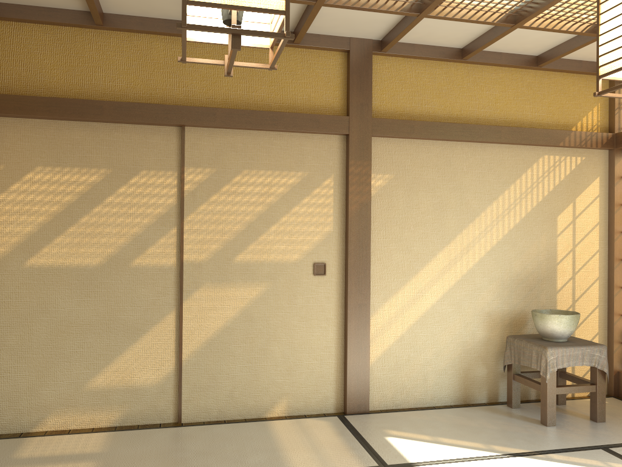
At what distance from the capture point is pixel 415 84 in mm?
4492

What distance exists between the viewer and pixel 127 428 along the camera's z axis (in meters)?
3.91

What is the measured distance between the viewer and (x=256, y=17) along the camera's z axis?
133 centimetres

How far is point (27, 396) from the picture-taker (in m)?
3.83

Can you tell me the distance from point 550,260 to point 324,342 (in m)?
2.17

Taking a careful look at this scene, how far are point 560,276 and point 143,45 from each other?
3.98 m

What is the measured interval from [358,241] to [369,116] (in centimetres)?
101

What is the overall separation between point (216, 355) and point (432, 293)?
6.04ft

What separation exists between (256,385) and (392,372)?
3.67 ft

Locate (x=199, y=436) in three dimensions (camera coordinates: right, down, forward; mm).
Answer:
(-778, 1413, 3758)

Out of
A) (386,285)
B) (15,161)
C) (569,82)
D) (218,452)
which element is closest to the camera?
(218,452)

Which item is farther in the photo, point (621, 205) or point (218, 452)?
point (621, 205)

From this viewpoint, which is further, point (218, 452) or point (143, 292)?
point (143, 292)

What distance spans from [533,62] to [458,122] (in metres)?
0.86

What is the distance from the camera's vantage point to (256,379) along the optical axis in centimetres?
418

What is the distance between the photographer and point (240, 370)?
4150mm

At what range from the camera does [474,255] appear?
181 inches

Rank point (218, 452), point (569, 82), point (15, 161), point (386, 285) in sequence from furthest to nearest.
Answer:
point (569, 82), point (386, 285), point (15, 161), point (218, 452)

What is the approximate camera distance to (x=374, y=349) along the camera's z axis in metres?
4.40

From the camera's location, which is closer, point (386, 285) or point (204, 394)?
point (204, 394)

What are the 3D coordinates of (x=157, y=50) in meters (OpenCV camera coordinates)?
(-1.15, -1.36, 4.02)

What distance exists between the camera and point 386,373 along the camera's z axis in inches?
174

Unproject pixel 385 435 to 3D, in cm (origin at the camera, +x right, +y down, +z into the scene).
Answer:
(53, 143, 382)
